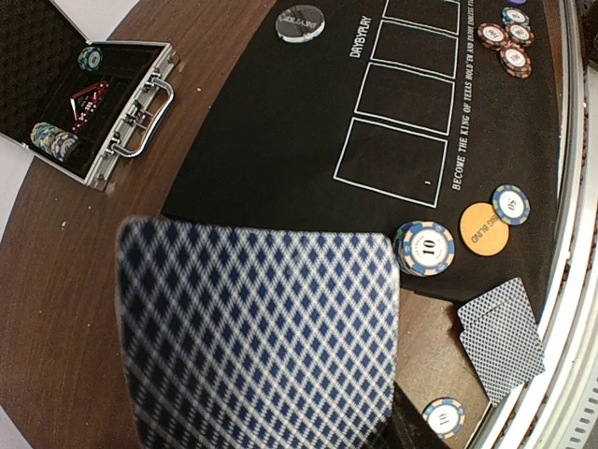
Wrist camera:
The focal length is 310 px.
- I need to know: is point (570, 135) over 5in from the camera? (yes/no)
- yes
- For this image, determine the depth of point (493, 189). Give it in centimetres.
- roughly 25.6cm
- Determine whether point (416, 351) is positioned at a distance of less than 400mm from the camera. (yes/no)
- yes
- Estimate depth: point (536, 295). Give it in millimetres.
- roughly 221mm
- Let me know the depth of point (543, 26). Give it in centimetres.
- roughly 28.3cm
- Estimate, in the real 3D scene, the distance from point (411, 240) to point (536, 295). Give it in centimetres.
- roughly 13.2cm
